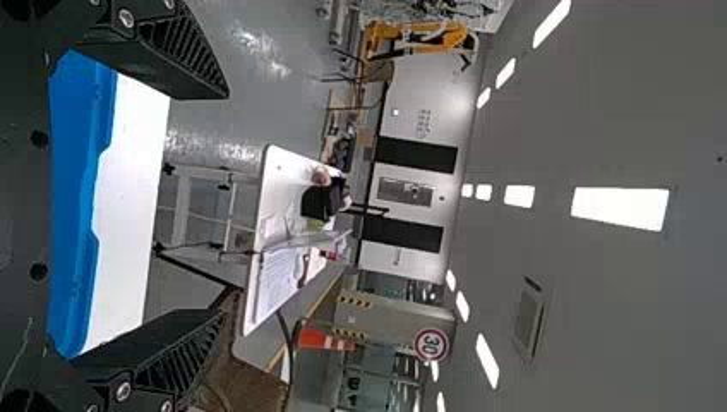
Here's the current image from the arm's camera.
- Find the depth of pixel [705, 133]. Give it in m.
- Its depth is about 2.066 meters.
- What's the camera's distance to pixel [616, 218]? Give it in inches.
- Roughly 108.3 inches.
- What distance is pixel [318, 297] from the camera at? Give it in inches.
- Roughly 243.4 inches.
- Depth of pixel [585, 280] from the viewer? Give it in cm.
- Estimated at 303.9 centimeters.
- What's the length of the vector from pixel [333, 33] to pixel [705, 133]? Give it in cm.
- About 340.8 centimeters apart.
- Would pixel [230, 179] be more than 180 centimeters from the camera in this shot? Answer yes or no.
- No
